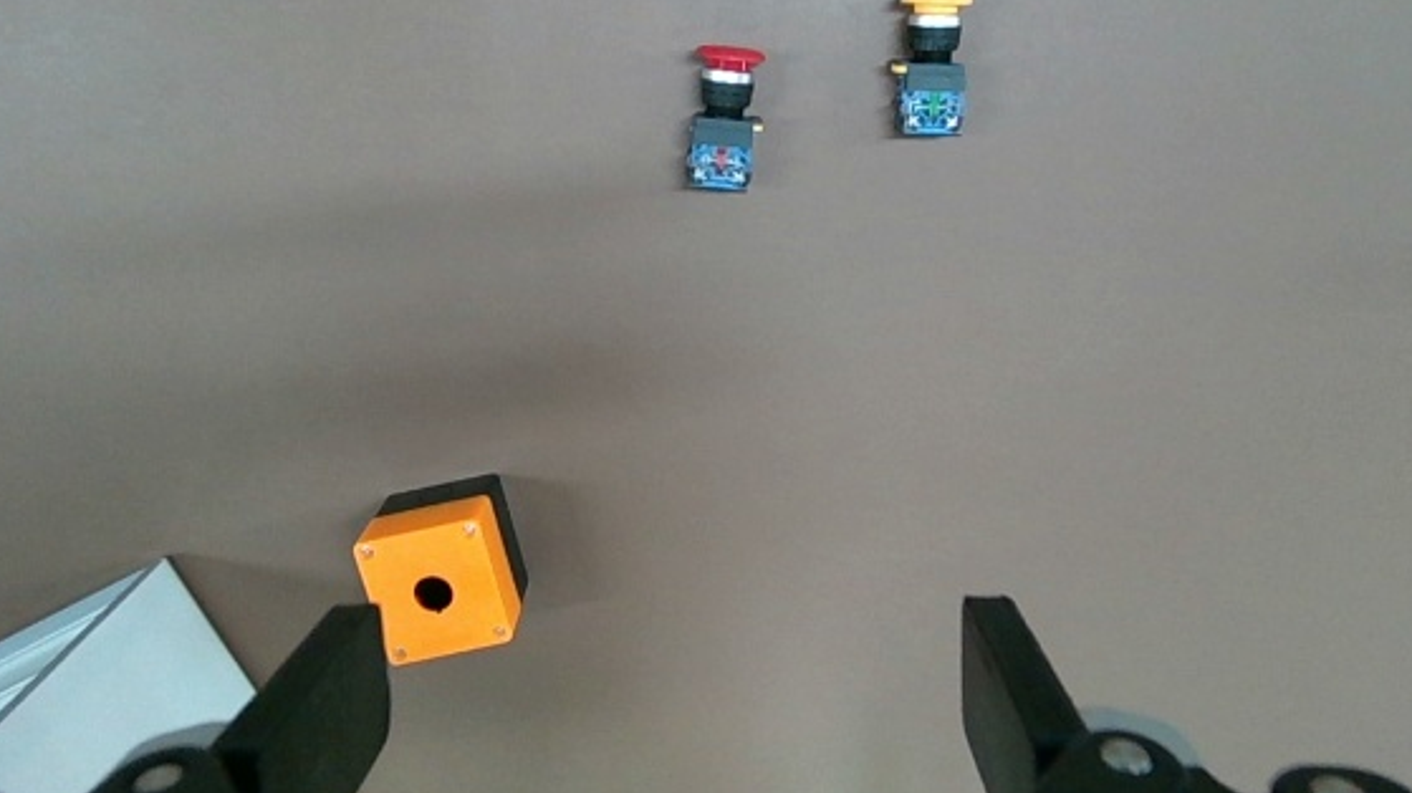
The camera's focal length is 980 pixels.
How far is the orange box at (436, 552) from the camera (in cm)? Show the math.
Physical span ~ 9.4 cm
Edges: (421, 490), (461, 650)
Span in pixels = sqrt((461 - 421)**2 + (650 - 490)**2) = 165 px
Depth = focal length * physical span / span in pixels = 980 * 9.4 / 165 = 55.8 cm
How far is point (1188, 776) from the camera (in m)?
0.101
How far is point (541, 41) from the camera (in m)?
0.541
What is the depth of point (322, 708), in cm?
12.5
